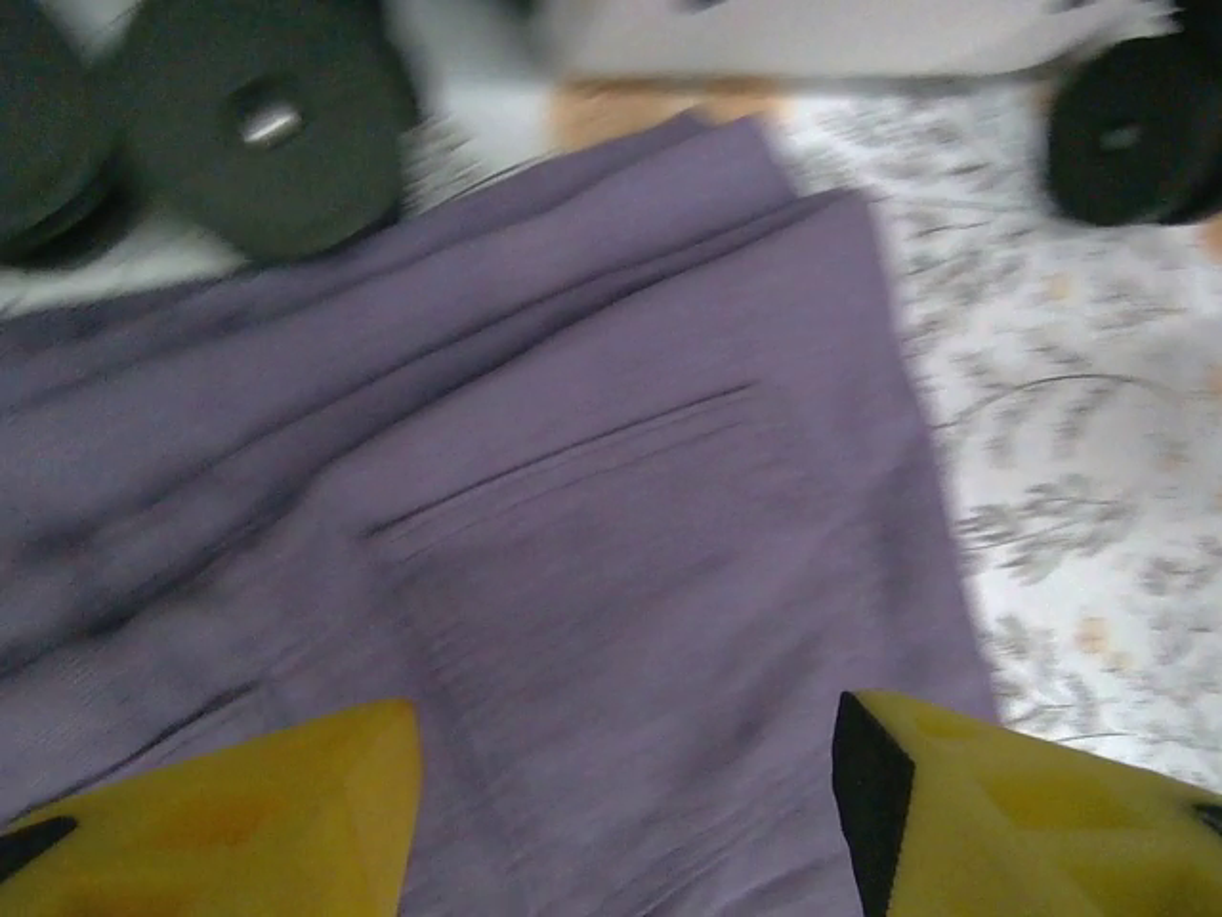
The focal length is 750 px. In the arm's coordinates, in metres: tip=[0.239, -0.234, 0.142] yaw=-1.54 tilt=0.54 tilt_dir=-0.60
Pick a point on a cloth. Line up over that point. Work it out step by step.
Cloth: pixel (573, 535)
Where the gripper would land: (497, 589)
Offset right in the image ~ 0.019 m
Offset up in the image ~ 0.012 m
Image right, in the arm's axes = (cos(yaw), sin(yaw)) = (cos(-1.54), sin(-1.54)) = (0.031, -1.000)
Image up, in the arm's axes = (-sin(yaw), cos(yaw)) = (1.000, 0.031)
Move = offset right * image right + offset up * image up = 0.019 * (0.031, -1.000) + 0.012 * (1.000, 0.031) = (0.013, -0.019) m
Goal = tip + move = (0.239, -0.234) + (0.013, -0.019) = (0.252, -0.253) m
Length of the move = sqrt(0.013**2 + (-0.019)**2) = 0.023 m
Already lined up (within 0.02 m)? 0.023 >= 0.02, so no
